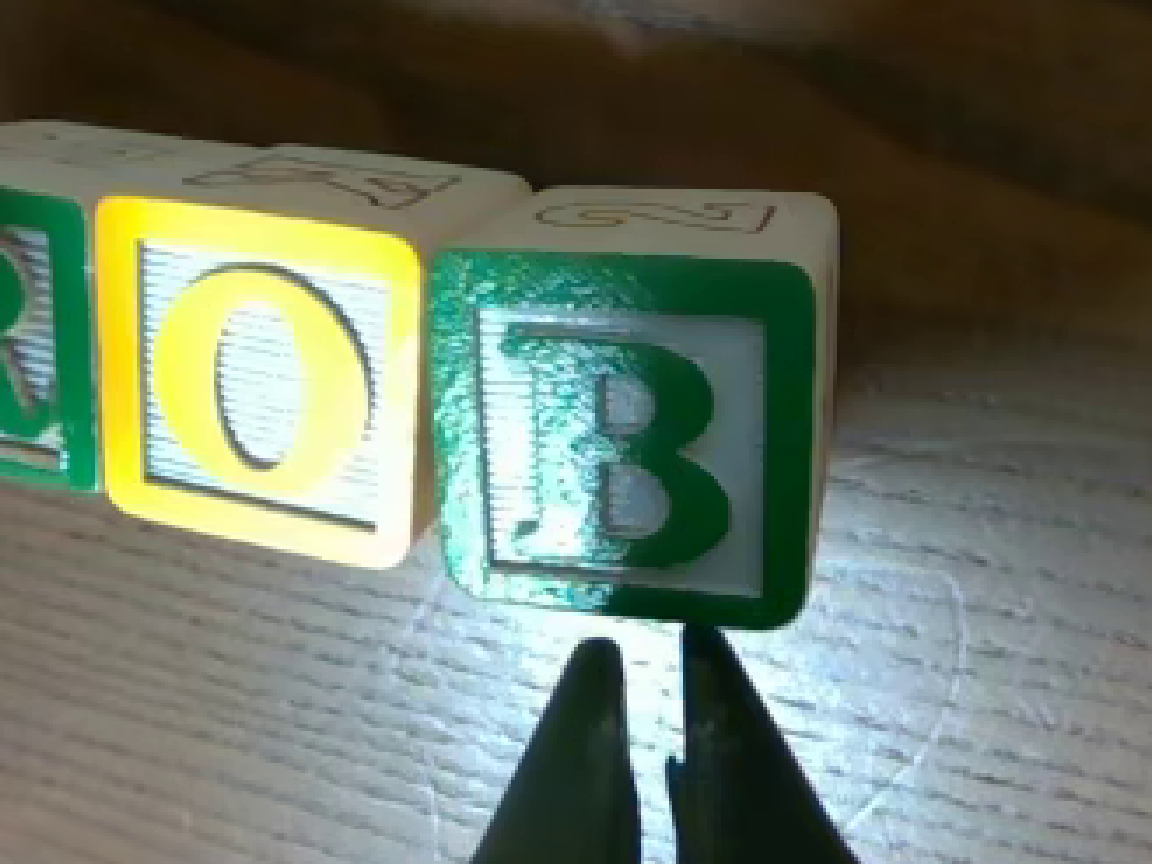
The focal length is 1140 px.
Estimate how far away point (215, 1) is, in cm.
11.8
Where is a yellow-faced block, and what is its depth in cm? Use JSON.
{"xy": [260, 271], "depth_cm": 9.1}
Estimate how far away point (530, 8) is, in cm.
11.1
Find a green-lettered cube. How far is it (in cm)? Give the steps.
Position in the image: (625, 302)
Edges: (433, 395), (828, 412)
Span in the image = √((828 - 433)² + (412 - 395)²) = 395 px
Actual span ≈ 3.1 cm
Distance = focal length × actual span / span in the image = 1140 × 3.1 / 395 = 8.9 cm
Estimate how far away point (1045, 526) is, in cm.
11.3
